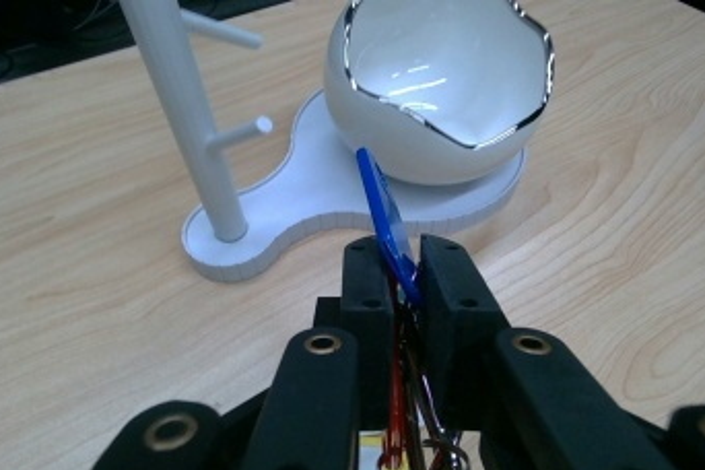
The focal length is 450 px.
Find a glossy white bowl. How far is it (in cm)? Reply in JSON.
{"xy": [440, 71], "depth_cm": 31.2}
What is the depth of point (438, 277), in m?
0.088
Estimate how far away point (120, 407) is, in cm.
22.2
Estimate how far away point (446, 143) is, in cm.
23.0
